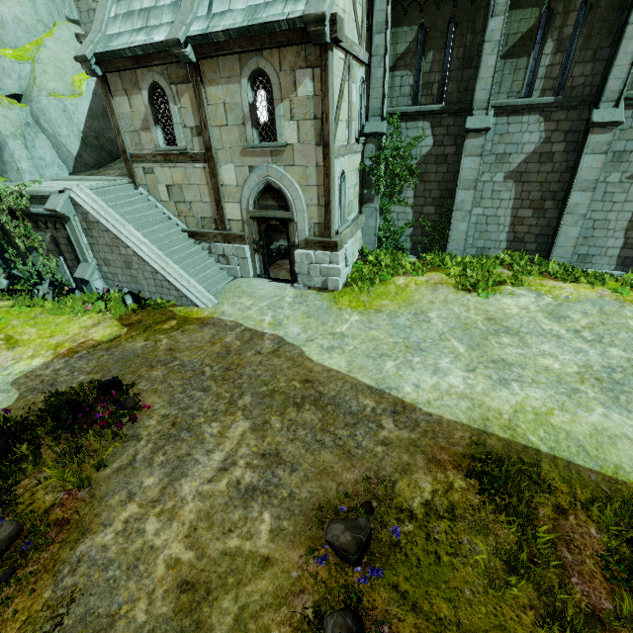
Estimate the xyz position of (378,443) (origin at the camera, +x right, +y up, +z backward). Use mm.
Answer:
(1195, -2456, -6117)

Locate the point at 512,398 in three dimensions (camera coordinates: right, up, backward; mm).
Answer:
(4236, -1760, -6828)

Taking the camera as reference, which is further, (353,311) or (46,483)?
(353,311)

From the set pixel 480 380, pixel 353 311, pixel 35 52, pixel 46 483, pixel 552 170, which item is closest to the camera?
pixel 46 483

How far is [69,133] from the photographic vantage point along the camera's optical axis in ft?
47.3

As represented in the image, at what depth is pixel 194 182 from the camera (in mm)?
11797

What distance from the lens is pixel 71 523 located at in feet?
16.2

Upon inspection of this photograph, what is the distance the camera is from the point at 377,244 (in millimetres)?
14641

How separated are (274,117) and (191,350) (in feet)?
24.3

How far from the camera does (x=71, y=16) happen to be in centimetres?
1609

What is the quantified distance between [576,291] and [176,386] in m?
12.2

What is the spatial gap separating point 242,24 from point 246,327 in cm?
831

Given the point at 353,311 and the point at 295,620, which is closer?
the point at 295,620

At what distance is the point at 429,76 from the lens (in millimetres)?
11578

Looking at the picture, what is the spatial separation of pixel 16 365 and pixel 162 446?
19.1 ft

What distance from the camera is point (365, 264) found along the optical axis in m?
13.0

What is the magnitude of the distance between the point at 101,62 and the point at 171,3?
3080 millimetres

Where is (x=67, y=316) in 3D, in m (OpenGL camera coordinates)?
(-8.49, -0.02, -10.80)

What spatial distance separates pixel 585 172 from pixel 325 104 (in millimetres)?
9086

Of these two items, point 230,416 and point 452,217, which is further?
point 452,217

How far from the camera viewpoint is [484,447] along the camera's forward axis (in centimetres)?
582

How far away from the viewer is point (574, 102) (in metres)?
10.5

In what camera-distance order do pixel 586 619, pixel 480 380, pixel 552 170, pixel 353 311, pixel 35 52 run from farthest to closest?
pixel 35 52
pixel 552 170
pixel 353 311
pixel 480 380
pixel 586 619
